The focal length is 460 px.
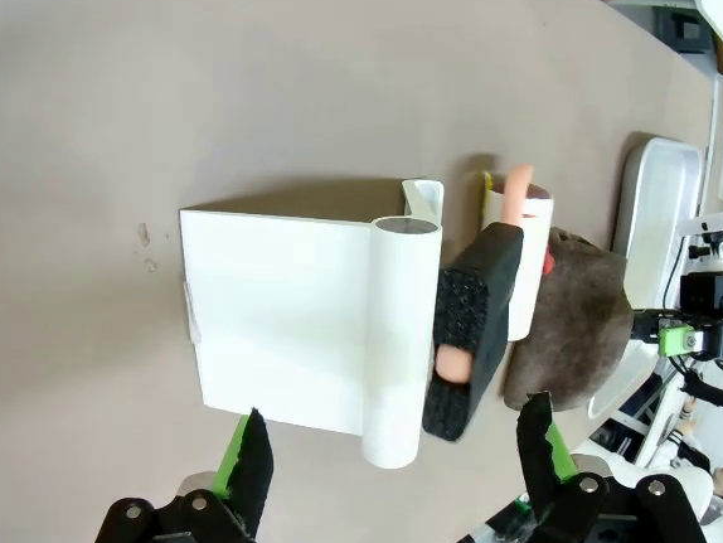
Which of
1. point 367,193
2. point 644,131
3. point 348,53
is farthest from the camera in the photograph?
point 644,131

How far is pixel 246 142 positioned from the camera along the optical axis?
19.6 cm

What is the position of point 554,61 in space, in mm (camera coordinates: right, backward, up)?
(151, -308, 163)

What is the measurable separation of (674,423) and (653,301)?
2.022 metres

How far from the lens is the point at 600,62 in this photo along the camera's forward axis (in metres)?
0.348

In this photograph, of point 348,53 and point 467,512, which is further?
point 467,512

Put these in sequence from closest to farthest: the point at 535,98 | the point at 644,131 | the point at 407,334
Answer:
the point at 407,334
the point at 535,98
the point at 644,131

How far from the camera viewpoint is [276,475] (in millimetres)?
271

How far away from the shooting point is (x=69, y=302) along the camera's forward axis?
169mm

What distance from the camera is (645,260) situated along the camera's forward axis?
0.550m

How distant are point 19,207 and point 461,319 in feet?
0.619

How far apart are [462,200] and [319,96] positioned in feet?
0.408

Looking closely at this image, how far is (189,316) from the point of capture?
0.666 feet

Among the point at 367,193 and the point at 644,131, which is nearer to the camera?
the point at 367,193

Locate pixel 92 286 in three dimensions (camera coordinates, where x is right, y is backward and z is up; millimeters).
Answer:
(-116, -174, -7)

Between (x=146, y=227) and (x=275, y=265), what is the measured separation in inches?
2.34

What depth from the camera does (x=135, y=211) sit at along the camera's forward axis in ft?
0.578

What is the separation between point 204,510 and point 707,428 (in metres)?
3.865

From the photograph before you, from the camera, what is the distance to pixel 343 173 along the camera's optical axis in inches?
9.12

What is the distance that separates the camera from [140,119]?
16.5 centimetres

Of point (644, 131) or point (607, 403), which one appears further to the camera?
point (607, 403)

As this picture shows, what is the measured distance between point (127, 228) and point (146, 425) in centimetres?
10.3

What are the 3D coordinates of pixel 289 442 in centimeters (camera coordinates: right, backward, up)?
(-4.5, -26.8, -10.6)
